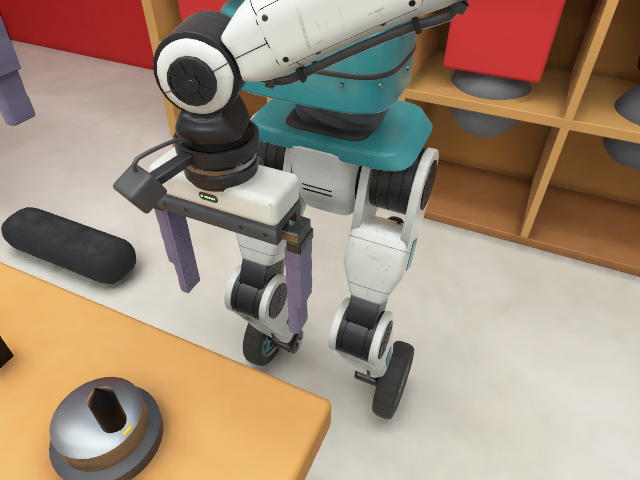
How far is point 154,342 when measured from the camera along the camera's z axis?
0.551m

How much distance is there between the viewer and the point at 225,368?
1.725 feet

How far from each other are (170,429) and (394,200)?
0.570 m

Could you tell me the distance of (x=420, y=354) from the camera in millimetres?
1496

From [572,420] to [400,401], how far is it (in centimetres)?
47.5

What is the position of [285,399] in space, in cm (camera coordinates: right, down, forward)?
(-3.6, 16.6, 49.8)

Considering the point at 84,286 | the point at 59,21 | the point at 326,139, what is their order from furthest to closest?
the point at 59,21, the point at 84,286, the point at 326,139

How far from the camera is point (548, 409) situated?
4.458 ft

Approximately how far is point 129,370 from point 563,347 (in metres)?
1.410

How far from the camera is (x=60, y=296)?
60.3 cm

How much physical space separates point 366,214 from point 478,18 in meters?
0.947

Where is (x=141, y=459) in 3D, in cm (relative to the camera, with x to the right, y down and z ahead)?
(-16.2, 19.9, 43.5)

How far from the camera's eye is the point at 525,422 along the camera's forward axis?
132.9 cm

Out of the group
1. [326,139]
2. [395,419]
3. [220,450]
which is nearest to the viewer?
[220,450]

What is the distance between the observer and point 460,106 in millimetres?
1653

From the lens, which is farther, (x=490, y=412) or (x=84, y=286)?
(x=84, y=286)

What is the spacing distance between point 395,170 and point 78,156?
2050 mm

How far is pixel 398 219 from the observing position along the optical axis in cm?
102.9

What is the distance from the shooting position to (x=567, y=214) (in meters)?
1.968

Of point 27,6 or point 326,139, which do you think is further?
point 27,6

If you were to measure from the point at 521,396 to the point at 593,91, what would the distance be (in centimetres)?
108.9

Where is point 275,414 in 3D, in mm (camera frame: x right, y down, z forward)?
(-45, 177, 485)
